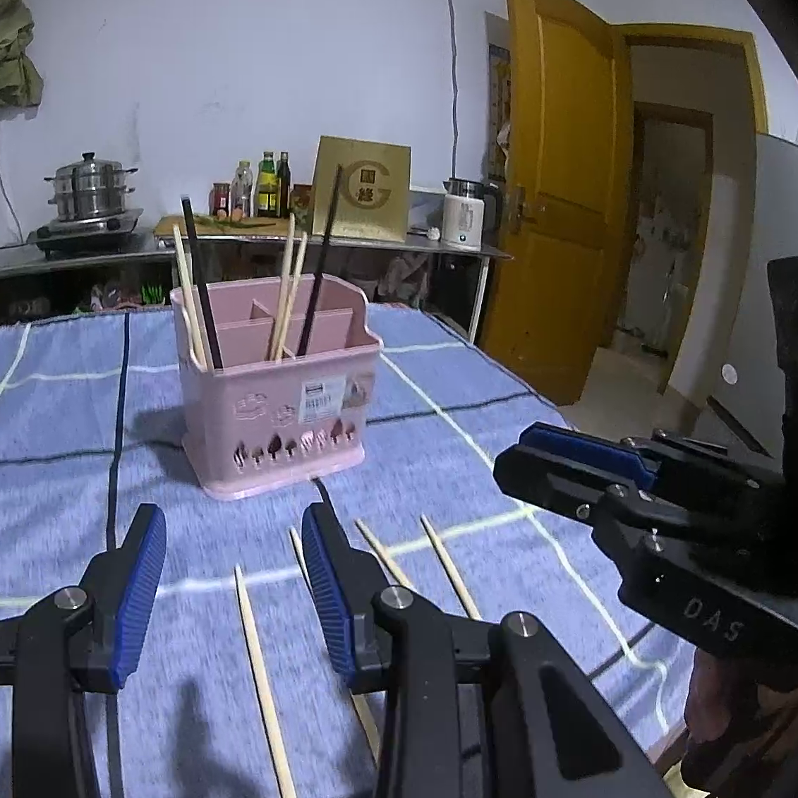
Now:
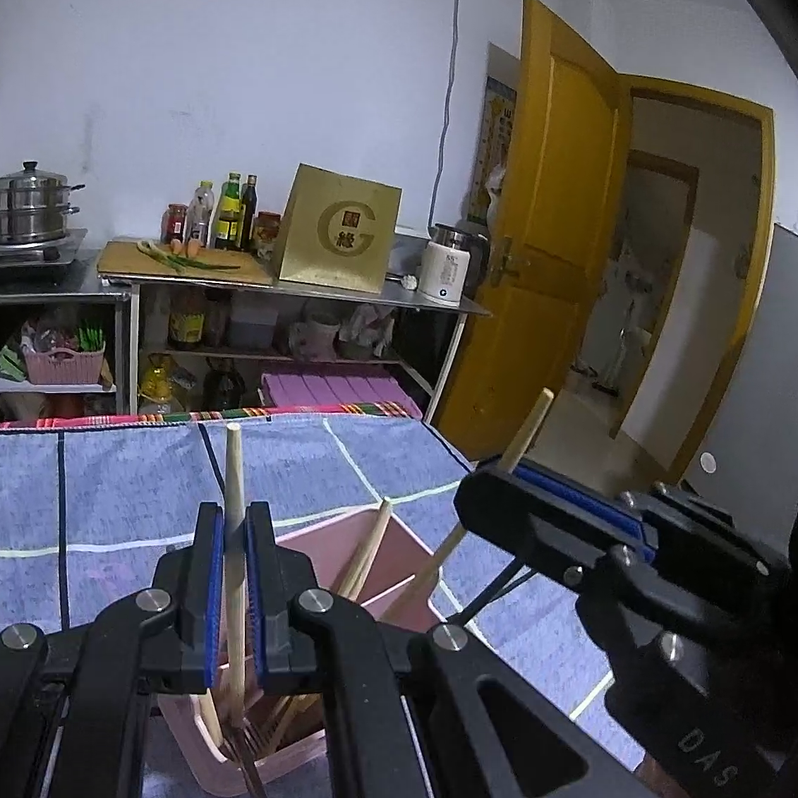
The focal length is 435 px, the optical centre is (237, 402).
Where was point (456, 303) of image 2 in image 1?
[476, 247]
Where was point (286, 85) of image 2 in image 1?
[303, 71]
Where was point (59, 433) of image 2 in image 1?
[125, 315]
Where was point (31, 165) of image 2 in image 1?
[89, 155]
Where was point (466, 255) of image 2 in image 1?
[480, 203]
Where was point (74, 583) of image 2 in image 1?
[131, 385]
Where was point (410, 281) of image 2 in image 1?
[434, 233]
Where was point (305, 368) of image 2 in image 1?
hidden
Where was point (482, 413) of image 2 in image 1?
[520, 359]
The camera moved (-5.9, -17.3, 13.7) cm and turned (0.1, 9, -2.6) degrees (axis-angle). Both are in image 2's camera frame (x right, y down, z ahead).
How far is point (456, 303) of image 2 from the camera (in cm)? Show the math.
Match in image 1: (476, 247)
Lens distortion: too large to triangulate
Depth by eye ≈ 119.7 cm
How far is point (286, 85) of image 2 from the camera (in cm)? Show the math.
Match in image 1: (303, 71)
Lens distortion: too large to triangulate
Depth by eye ≈ 116.8 cm
